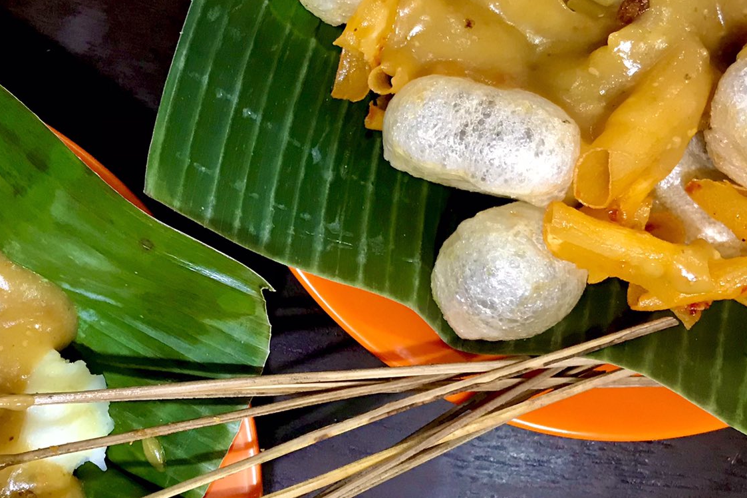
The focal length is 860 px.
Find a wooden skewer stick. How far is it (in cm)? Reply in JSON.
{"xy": [217, 384], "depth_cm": 18.6}
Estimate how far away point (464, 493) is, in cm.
24.8
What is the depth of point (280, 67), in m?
0.204
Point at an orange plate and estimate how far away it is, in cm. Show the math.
Position in the image: (562, 417)
Edge pixels: (293, 269), (713, 429)
Span in the image = sqrt((713 - 293)^2 + (429 - 269)^2) = 449 px
Physical span: about 11.4 cm
Depth = focal length * physical span / span in the image = 860 * 11.4 / 449 = 21.8 cm
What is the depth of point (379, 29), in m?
0.188
